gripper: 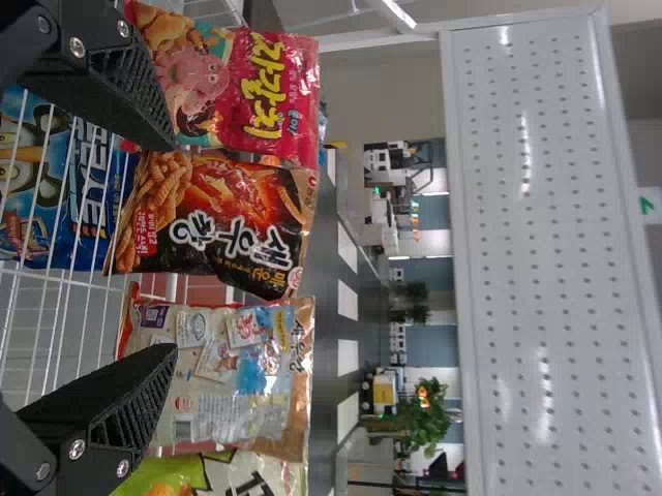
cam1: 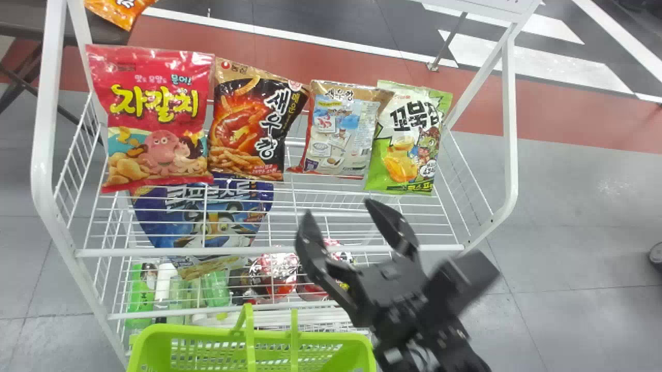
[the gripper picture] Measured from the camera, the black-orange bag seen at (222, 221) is 43.0 cm away.
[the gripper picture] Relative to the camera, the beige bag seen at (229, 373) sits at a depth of 38.6 cm.
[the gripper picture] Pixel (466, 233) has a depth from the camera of 44.5 cm.
